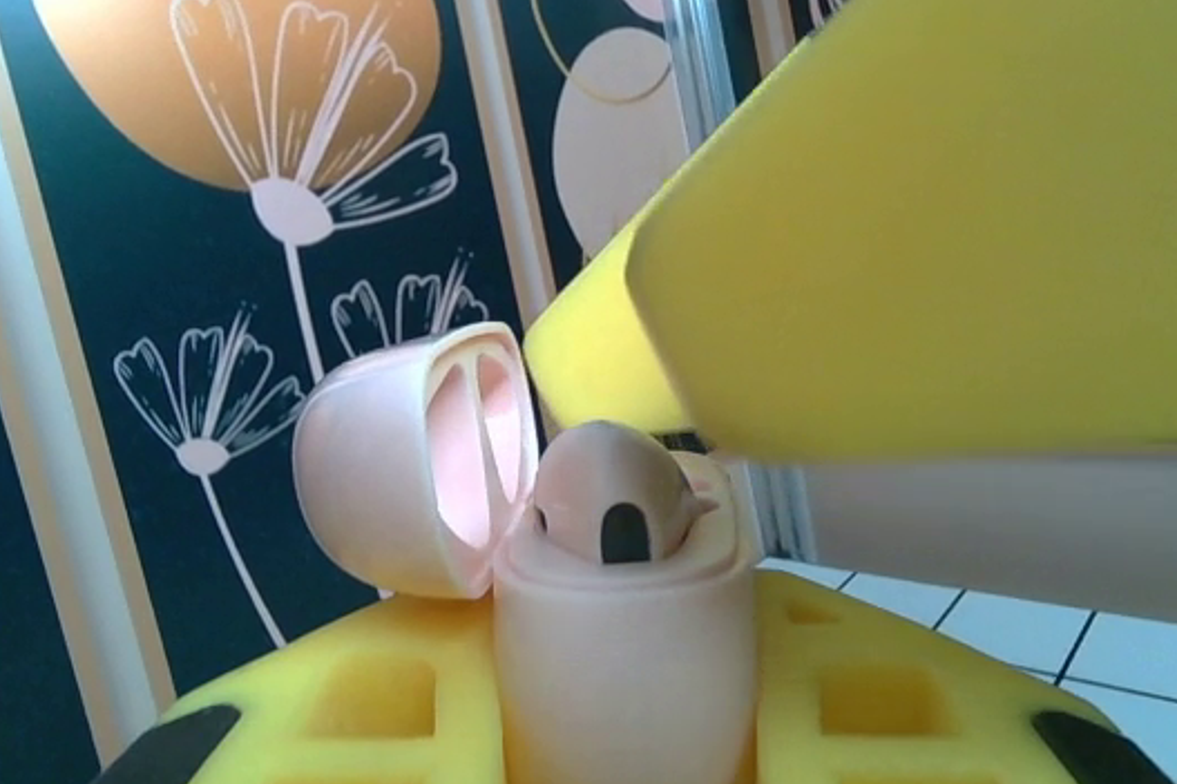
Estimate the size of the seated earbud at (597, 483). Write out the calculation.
True span ~ 1.3 cm
Edge pixels: (554, 441), (668, 554)
Span in pixels = sqrt((668 - 554)**2 + (554 - 441)**2) = 161 px
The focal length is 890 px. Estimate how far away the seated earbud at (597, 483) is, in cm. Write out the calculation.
Distance from the camera = focal length * true span / span in pixels = 890 * 1.3 / 161 = 7.2 cm
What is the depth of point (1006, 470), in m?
0.769
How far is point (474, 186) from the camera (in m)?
0.677
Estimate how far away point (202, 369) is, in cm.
51.9
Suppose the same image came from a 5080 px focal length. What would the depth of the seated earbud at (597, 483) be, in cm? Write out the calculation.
Distance from the camera = focal length * true span / span in pixels = 5080 * 1.3 / 161 = 41.0 cm
